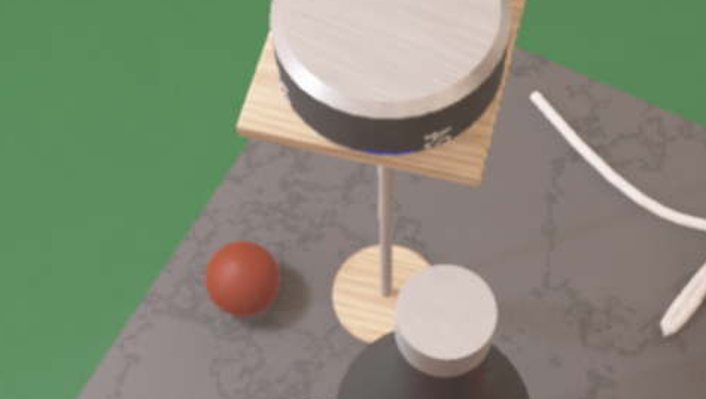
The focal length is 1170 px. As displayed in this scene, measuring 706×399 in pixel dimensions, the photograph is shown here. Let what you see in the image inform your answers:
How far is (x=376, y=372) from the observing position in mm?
425

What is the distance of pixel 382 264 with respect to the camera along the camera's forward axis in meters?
0.626

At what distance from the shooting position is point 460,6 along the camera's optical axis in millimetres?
412

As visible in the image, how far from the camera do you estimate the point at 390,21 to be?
0.411 metres

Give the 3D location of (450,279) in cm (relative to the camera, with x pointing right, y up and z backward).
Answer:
(2.9, -2.4, -35.6)

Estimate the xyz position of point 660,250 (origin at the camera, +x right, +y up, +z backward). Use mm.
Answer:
(175, -29, -685)

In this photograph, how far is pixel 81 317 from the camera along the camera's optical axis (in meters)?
1.475

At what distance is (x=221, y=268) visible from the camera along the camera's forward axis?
64.3 cm

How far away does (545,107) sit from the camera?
28.40 inches

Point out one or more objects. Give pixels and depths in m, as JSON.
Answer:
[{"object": "can", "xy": [390, 36], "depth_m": 0.408}, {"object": "ball", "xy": [242, 279], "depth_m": 0.639}]

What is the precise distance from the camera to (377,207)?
70.1 cm
